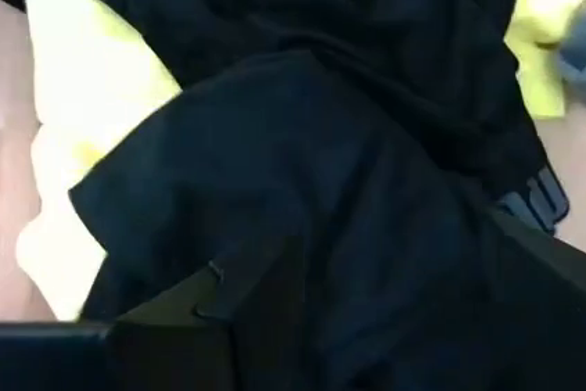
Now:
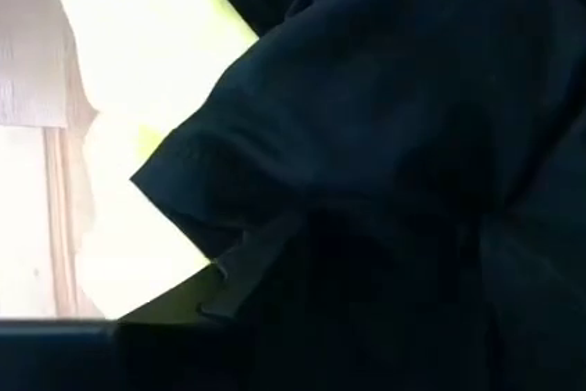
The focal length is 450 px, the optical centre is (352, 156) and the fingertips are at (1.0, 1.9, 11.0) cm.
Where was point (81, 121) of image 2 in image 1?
[18, 125]
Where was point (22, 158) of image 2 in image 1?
out of view
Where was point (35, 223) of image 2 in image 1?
out of view
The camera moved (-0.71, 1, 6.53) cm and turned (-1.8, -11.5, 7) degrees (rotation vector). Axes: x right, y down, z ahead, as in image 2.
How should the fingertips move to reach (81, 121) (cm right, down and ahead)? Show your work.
In image 1: (18, 125)
Lens distortion: small
With the camera's turn undone = (18, 125) rotated by (1.8, 11.5, -7) degrees = (139, 146)
Shift in x = 139 - 81 = 58 px
Pixels from centre = 139 - 352 = -213 px
Depth = (focal length · move right - pixels from centre · move ahead) / shift = (450 · (-0.71) - (-213) · 6.53) / 58 = (-319.5 - (-1390.89)) / 58 = 1071.39 / 58 = 18.5 cm
Right of the camera = (x - centre x) · depth / focal length = (81 - 352) · 18.5 / 450 = -11.1 cm
Down from the camera = (y - centre y) · depth / focal length = (121 - 156) · 18.5 / 450 = -1.4 cm
From the fingertips = (right, down, depth) - fingertips = (-11.1, -1.4, 18.5) - (1.0, 1.9, 11.0) = (-12.1, -3.3, 7.5) cm
Between the fingers? no
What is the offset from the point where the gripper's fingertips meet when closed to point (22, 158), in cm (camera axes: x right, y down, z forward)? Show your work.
In image 1: out of view, so can't triangulate
Depth by eye ≈ 19.3 cm
Right of the camera = (x - centre x) · depth / focal length = (22 - 352) · 19.3 / 450 = -14.2 cm
Down from the camera = (y - centre y) · depth / focal length = (158 - 156) · 19.3 / 450 = 0.1 cm
From the fingertips = (right, down, depth) - fingertips = (-14.2, 0.1, 19.3) - (1.0, 1.9, 11.0) = (-15.2, -1.8, 8.3) cm
Between the fingers? no
